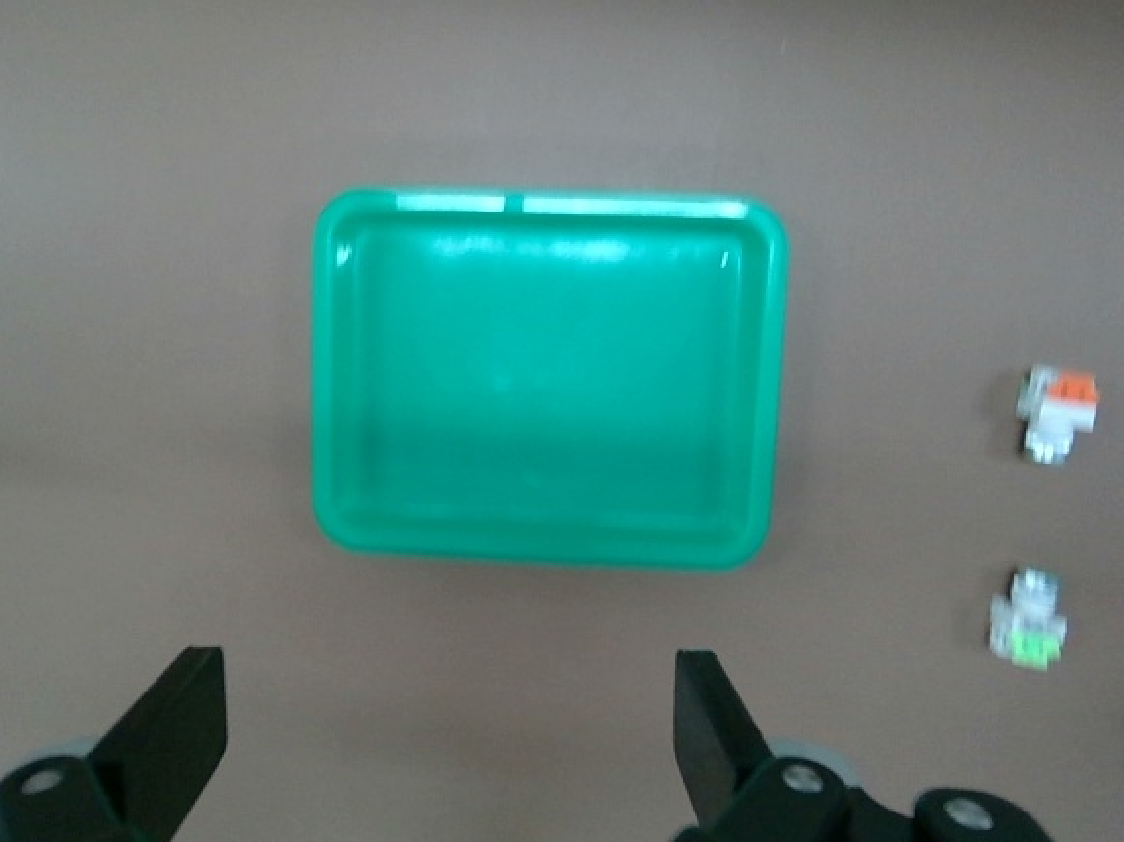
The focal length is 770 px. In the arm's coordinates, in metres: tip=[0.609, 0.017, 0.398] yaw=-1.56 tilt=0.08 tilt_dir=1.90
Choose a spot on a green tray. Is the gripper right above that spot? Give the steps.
Green tray: at (548, 364)
Spot straight below the gripper: (530, 398)
Error right in the image ≈ 0.013 m
Error up in the image ≈ 0.025 m
Image right, in the arm's axes = (cos(yaw), sin(yaw)) = (cos(-1.56), sin(-1.56)) = (0.011, -1.000)
Image up, in the arm's axes = (-sin(yaw), cos(yaw)) = (1.000, 0.011)
Move = error right × image right + error up × image up = 0.013 × (0.011, -1.000) + 0.025 × (1.000, 0.011) = (0.025, -0.013) m
Target = tip + move = (0.609, 0.017) + (0.025, -0.013) = (0.634, 0.004) m
Length of the move = √(0.025² + (-0.013)²) = 0.028 m
Lined up (within 0.02 m)? 0.028 ≥ 0.02, so no
